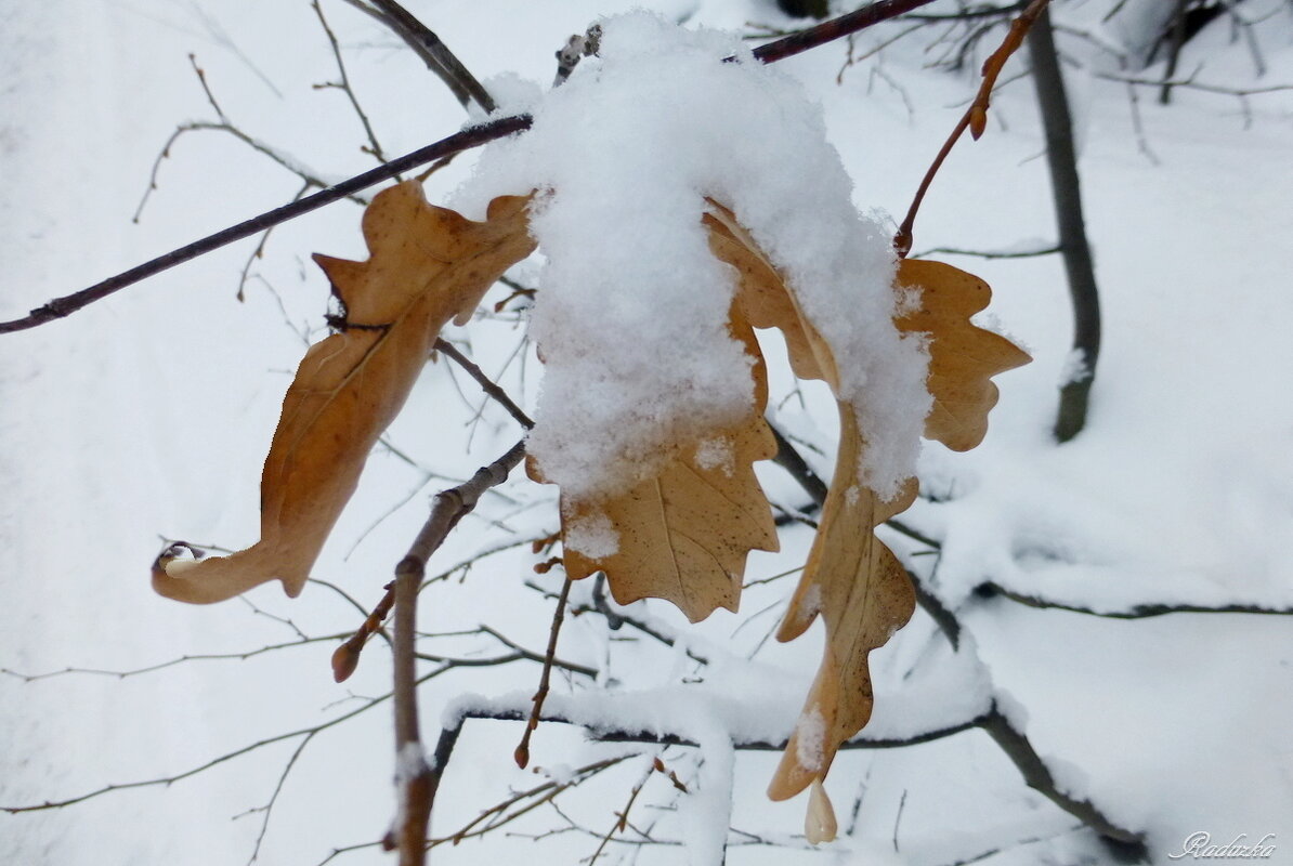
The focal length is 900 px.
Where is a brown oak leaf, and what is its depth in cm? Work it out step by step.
Pixel: (358, 379)
Opposite edges: (219, 600), (506, 197)
Apparent span = √((506 − 219)² + (600 − 197)²) = 495 px
Real span ≈ 9.4 cm
Distance from the camera = focal length × real span ÷ apparent span = 900 × 9.4 ÷ 495 = 17.1 cm
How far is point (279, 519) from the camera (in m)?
0.17
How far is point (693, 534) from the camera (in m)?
0.19
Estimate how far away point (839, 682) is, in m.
0.16
